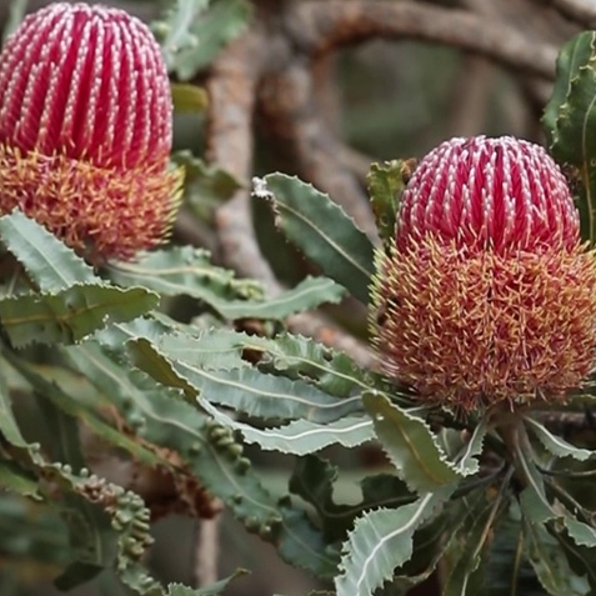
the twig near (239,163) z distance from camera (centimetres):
125.7
